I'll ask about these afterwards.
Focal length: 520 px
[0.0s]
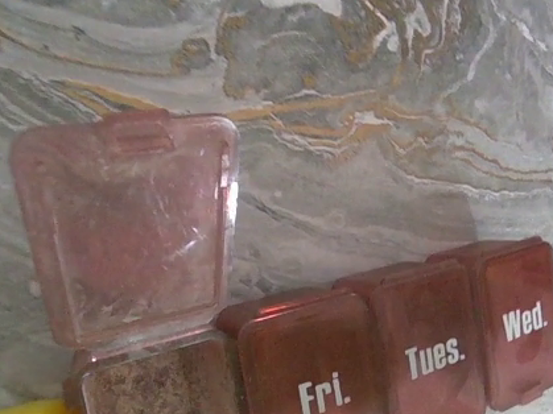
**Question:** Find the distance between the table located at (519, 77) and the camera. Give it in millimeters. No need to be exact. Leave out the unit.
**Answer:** 154

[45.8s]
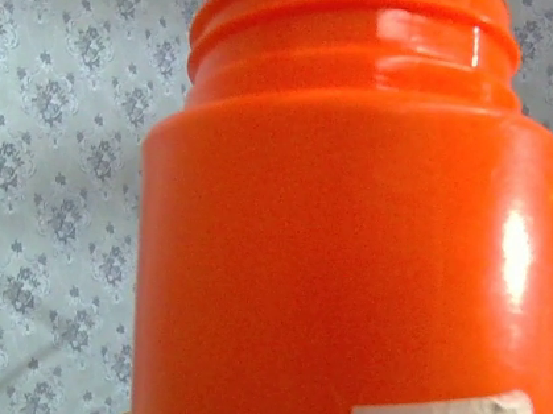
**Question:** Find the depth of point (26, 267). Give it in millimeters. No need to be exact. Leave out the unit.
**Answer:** 576

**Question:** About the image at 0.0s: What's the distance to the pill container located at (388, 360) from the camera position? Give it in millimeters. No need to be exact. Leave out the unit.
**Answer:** 105

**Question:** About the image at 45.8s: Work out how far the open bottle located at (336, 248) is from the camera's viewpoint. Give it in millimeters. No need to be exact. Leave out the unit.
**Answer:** 48

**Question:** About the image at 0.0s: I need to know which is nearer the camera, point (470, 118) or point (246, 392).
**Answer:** point (246, 392)

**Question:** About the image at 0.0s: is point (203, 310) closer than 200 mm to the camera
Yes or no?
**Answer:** yes

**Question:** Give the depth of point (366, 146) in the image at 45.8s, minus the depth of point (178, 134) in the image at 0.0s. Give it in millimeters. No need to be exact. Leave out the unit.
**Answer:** -32

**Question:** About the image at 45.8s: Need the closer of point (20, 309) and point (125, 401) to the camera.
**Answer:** point (20, 309)

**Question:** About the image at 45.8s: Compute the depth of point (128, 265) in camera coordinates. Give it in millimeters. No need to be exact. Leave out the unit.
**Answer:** 686

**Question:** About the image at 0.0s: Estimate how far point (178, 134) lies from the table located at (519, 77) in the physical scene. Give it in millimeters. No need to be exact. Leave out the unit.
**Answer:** 119

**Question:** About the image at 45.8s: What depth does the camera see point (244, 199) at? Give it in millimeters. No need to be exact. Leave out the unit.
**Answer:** 50

